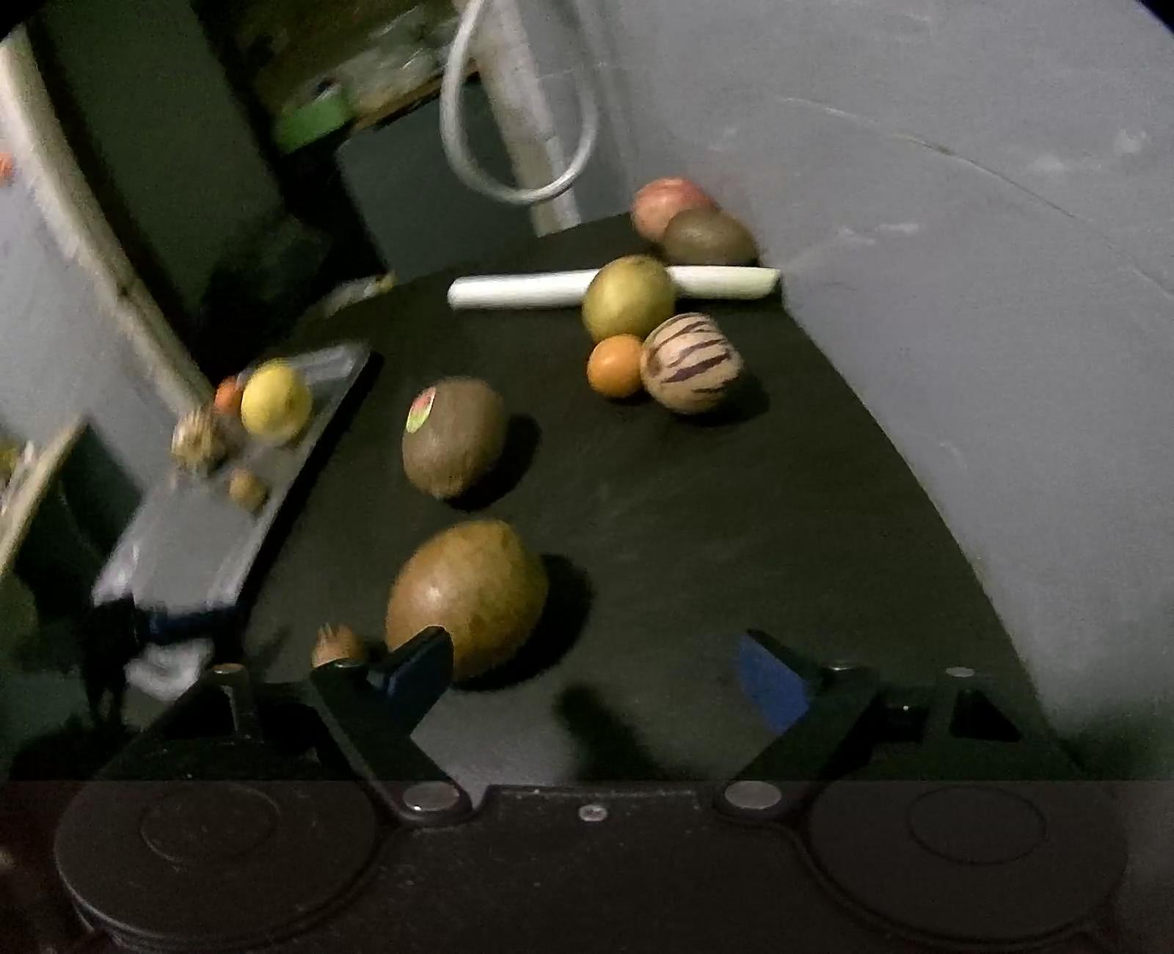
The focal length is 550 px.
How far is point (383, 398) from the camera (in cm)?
37.1
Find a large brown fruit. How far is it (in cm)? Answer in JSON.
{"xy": [470, 581], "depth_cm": 18.6}
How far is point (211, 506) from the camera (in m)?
0.354
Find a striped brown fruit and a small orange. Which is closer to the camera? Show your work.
Striped brown fruit: pixel (690, 365), depth ≈ 24.5 cm
Small orange: pixel (613, 365), depth ≈ 28.2 cm
Compare the depths: 24.5 < 28.2
Answer: striped brown fruit
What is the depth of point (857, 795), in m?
0.050
